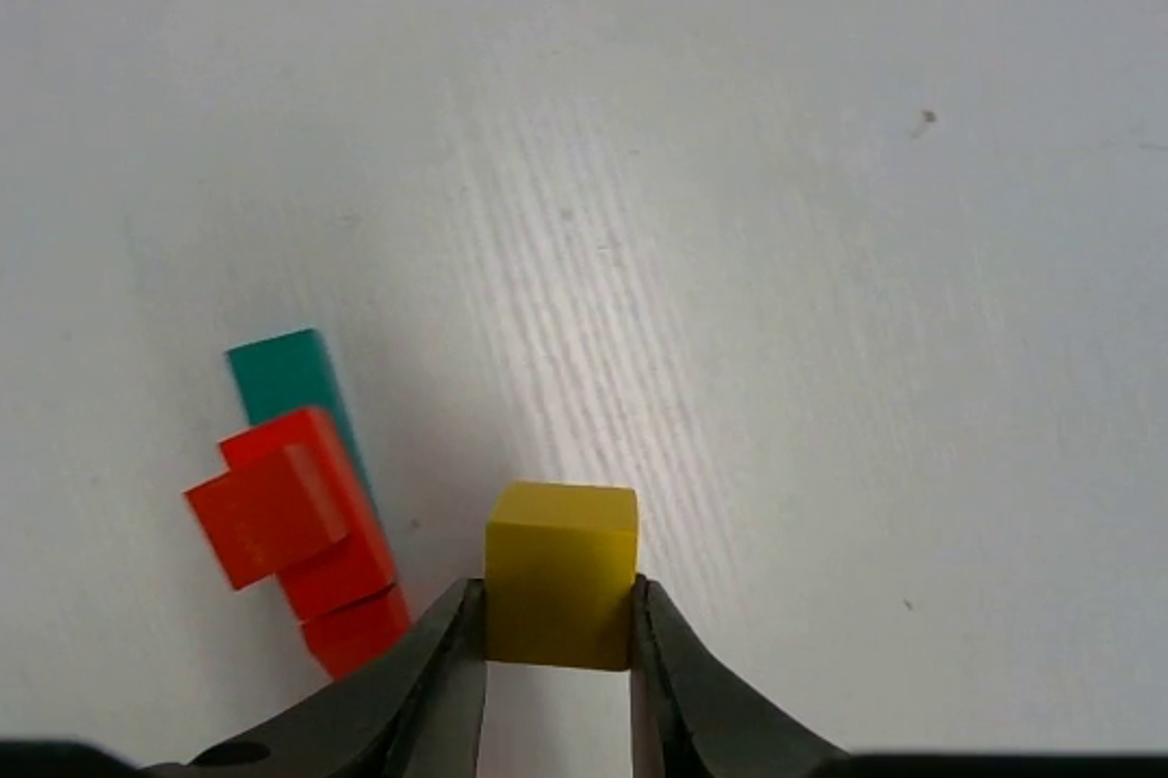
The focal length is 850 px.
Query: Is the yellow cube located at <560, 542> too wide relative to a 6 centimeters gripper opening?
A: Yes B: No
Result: B: No
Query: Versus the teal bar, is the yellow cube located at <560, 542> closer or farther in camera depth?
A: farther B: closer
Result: B: closer
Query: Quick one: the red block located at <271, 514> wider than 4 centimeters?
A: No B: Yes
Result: A: No
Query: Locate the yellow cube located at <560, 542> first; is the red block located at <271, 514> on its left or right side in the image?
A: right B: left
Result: B: left
